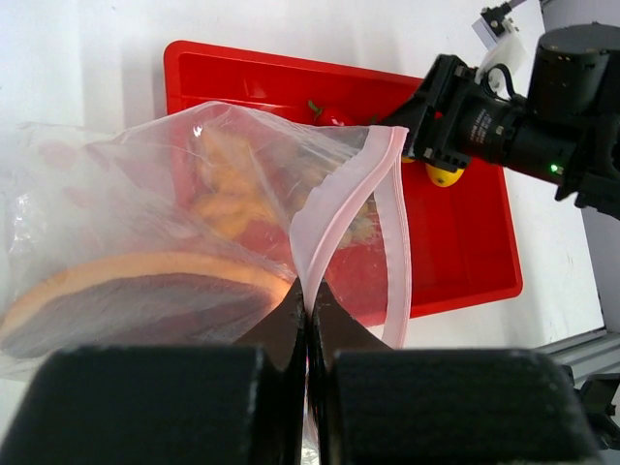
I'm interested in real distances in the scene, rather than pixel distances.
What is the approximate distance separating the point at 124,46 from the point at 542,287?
0.710 meters

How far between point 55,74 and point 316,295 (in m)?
0.401

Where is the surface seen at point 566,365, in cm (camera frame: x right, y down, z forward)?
(42.9, 22.3, 62.1)

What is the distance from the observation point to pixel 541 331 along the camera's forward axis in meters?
0.621

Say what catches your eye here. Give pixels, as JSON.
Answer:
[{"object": "pinkish zipper strip", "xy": [399, 233]}, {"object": "long dark red-brown stick", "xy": [137, 305]}, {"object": "clear zip-top bag", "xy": [146, 185]}]

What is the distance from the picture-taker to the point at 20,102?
35.4 centimetres

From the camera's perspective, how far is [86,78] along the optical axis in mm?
381

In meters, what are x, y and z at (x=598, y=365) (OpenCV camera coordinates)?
(0.516, 0.239, 0.663)

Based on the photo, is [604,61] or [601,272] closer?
[604,61]

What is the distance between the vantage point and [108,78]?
0.390 meters

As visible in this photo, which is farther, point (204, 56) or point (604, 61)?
point (204, 56)

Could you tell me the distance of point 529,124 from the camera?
1.040ft

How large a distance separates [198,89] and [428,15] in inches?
17.01

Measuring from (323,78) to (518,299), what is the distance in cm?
46.9

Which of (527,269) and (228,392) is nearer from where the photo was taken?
(228,392)

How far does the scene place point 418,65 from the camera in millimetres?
586

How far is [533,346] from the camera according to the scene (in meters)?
0.608

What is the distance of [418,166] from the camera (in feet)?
1.784
